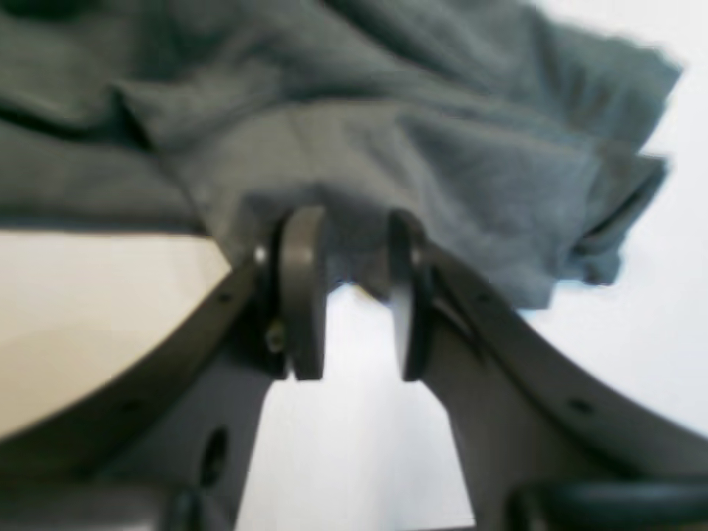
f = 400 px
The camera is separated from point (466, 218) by 19.0cm.
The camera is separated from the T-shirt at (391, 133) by 16.9cm.
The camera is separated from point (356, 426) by 17.8cm.
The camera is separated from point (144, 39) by 15.2cm.
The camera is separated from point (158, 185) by 15.2cm.
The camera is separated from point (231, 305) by 8.2cm.
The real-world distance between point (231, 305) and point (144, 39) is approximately 12.9cm.
